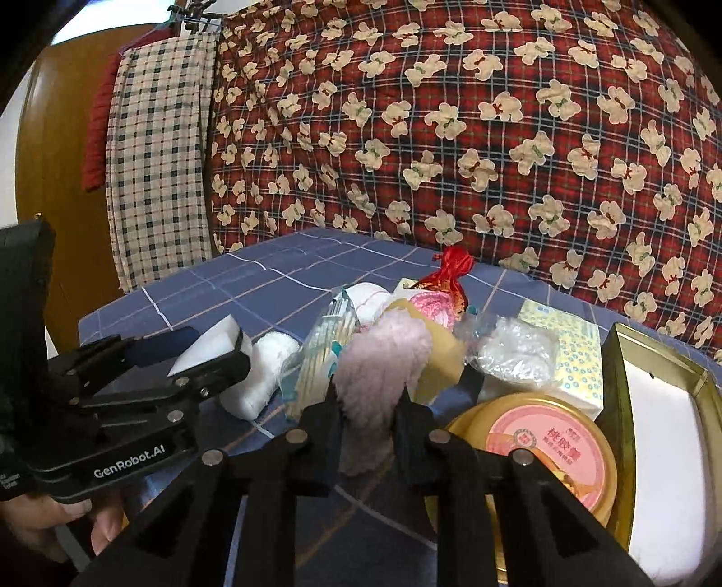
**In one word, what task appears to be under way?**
Grasping

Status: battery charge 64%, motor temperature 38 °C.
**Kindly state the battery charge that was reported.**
64%

**Measure the straight-line distance from the cotton swab pack at pixel 325,357 to the fluffy pale pink puff at pixel 379,361. In millimetres, please. No need to be exact. Leave out the unit.**
80

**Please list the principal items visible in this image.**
Grippers, fluffy item, round tin, red pouch, patterned fabric

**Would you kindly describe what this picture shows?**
Black grippers are positioned over a cluttered surface covered in blue checked cloth, with patterned fabric hanging behind it.

